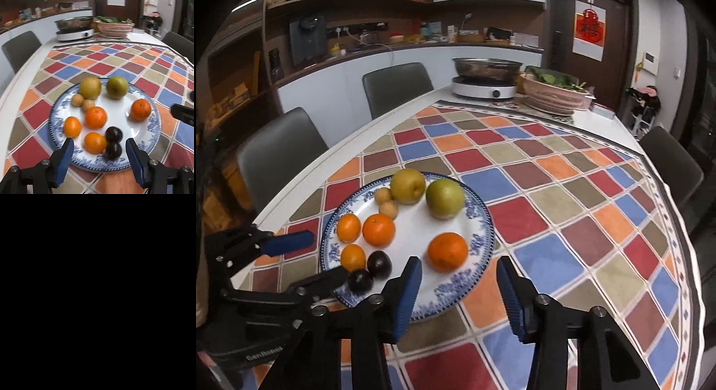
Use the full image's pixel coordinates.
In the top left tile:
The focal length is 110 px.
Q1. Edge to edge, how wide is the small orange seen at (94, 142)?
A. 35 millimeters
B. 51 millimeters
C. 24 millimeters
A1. A

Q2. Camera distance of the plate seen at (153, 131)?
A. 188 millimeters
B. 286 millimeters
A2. A

